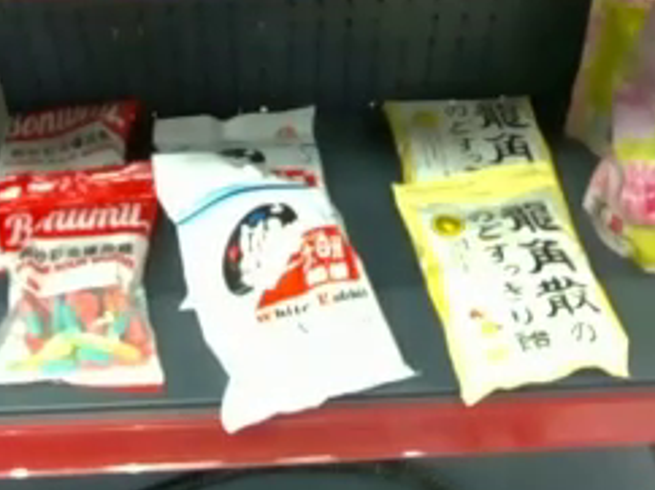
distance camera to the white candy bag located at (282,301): 58.9 cm.
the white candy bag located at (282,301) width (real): 11.3 cm.
